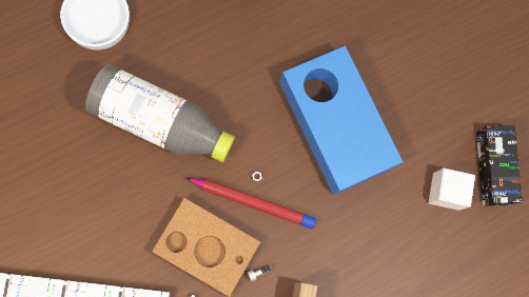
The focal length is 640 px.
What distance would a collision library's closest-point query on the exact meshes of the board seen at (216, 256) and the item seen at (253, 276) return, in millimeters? 4
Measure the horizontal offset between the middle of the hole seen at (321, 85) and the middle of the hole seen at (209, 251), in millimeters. 210
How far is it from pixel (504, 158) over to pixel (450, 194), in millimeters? 76
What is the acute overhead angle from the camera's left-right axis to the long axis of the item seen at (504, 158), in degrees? 88
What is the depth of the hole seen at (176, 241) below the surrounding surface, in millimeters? 12
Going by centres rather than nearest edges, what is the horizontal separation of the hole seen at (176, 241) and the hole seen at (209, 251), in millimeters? 36
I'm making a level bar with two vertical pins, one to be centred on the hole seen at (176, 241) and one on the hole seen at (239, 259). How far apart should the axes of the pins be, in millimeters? 67
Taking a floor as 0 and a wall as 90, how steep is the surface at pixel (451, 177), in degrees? 1
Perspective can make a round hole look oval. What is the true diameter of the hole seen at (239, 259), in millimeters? 9
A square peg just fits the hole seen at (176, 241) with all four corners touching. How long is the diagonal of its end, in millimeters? 22
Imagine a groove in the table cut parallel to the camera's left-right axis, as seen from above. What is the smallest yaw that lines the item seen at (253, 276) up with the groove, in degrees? 24
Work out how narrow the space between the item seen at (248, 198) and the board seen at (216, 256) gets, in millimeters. 18
